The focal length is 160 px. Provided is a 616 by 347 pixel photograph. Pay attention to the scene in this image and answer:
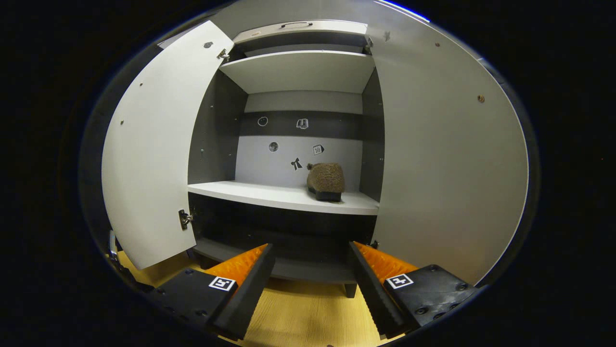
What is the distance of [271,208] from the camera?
57.7 cm

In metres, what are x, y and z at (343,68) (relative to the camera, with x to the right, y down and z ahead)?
(0.112, -0.402, 0.369)

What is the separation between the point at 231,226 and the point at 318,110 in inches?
24.10

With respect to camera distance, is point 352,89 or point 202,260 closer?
point 202,260

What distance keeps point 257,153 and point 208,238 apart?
1.327 ft

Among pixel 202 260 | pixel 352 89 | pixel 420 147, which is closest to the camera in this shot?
pixel 420 147

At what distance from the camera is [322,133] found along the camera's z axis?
55.1 centimetres

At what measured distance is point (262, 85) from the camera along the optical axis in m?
0.51

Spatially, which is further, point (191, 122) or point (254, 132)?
point (254, 132)

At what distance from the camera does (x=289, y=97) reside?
559 millimetres

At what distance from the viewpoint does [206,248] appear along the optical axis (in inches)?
12.58

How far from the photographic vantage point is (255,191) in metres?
0.38

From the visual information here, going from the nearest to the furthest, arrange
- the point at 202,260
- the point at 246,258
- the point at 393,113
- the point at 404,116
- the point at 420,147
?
the point at 246,258 → the point at 420,147 → the point at 404,116 → the point at 393,113 → the point at 202,260

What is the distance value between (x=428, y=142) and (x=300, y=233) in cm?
51.9

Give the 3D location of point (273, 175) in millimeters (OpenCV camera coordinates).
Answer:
(-134, -8, 576)

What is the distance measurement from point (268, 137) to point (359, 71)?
440 mm

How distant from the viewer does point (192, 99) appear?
268 mm

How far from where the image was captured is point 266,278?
101mm

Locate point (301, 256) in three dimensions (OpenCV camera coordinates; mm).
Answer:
(-20, 247, 377)

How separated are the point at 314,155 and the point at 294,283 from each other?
50.7cm

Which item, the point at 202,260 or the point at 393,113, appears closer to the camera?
the point at 393,113

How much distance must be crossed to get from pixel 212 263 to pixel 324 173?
51.5 centimetres

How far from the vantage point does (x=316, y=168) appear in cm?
33.0
